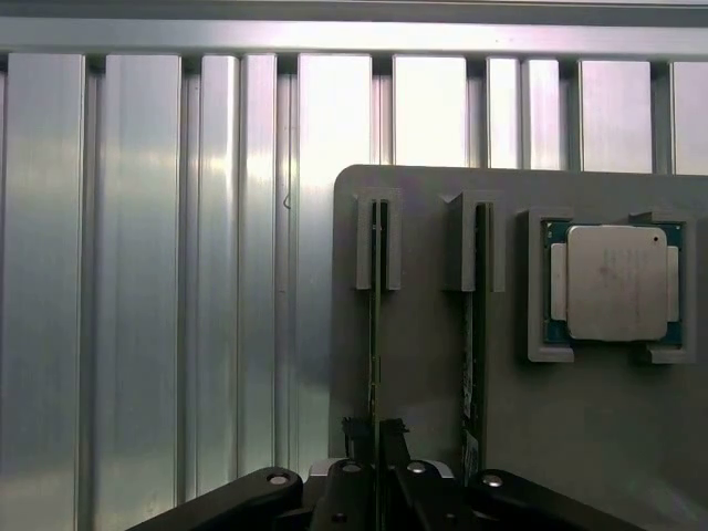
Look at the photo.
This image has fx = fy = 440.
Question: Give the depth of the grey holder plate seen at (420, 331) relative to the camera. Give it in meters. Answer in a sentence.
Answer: In camera coordinates, the grey holder plate seen at (420, 331) has a depth of 0.170m.

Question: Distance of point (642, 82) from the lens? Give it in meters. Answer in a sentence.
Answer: From the lens, point (642, 82) is about 0.184m away.

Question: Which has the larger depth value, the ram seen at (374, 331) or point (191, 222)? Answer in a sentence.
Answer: Depth comparison of the ram seen at (374, 331) and point (191, 222): the farther is point (191, 222).

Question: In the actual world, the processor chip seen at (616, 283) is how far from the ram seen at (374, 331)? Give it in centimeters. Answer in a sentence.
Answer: The 3D distance between the processor chip seen at (616, 283) and the ram seen at (374, 331) comes to 9.1cm.

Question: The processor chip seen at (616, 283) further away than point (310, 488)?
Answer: yes

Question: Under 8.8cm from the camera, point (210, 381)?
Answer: no

